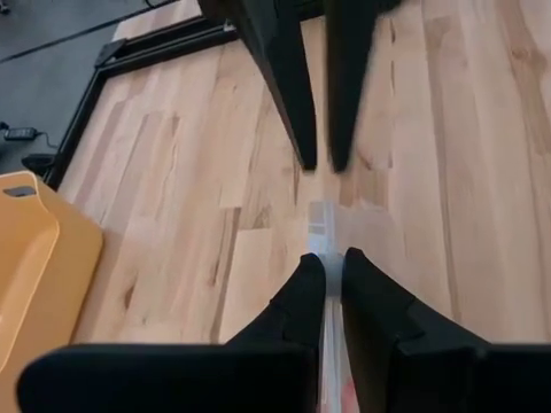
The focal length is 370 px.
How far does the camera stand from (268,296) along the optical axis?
383 mm

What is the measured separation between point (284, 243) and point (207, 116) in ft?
0.86

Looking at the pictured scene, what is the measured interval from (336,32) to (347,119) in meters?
0.03

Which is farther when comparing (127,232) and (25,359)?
(127,232)

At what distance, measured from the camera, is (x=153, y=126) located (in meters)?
0.61

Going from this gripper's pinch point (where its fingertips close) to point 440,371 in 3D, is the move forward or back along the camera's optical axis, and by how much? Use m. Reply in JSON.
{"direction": "back", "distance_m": 0.063}

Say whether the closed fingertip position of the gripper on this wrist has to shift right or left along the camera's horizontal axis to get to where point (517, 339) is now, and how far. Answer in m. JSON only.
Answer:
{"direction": "right", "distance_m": 0.173}

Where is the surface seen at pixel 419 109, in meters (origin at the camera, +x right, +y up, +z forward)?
(0.165, 0.111, 0.416)

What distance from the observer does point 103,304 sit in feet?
1.54

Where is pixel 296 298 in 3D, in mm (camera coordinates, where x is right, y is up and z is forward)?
(4, -19, 74)

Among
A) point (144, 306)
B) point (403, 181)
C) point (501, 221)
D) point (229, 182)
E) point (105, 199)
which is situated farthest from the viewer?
point (105, 199)

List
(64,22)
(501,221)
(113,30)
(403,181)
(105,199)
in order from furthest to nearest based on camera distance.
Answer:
(64,22) > (113,30) > (105,199) > (403,181) > (501,221)

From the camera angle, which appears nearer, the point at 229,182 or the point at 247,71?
the point at 229,182

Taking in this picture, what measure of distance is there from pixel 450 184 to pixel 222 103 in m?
0.35

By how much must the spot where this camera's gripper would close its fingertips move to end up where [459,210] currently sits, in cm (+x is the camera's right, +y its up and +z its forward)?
(15.9, 1.6, 23.4)

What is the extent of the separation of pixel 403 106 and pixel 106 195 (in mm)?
441

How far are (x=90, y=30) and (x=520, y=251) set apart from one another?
3606 mm

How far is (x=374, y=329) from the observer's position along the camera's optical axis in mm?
69

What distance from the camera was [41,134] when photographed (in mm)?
2587

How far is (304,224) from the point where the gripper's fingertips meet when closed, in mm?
298

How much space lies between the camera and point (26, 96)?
116.65 inches

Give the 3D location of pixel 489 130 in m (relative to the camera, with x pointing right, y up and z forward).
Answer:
(0.220, 0.078, 0.370)

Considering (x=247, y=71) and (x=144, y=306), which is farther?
(x=247, y=71)

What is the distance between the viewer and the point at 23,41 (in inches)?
140.96

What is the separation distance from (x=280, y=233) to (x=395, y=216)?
0.12 meters

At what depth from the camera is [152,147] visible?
1.914 feet

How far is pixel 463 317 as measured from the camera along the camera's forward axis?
30.0 centimetres
